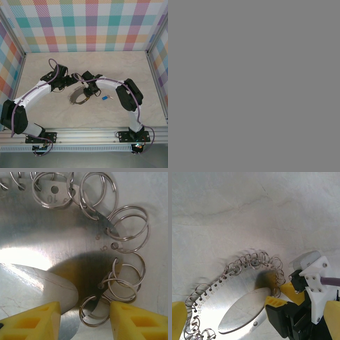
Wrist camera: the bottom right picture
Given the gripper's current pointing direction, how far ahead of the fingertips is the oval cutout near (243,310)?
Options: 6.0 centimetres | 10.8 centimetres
10.8 centimetres
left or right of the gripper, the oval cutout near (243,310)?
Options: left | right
left
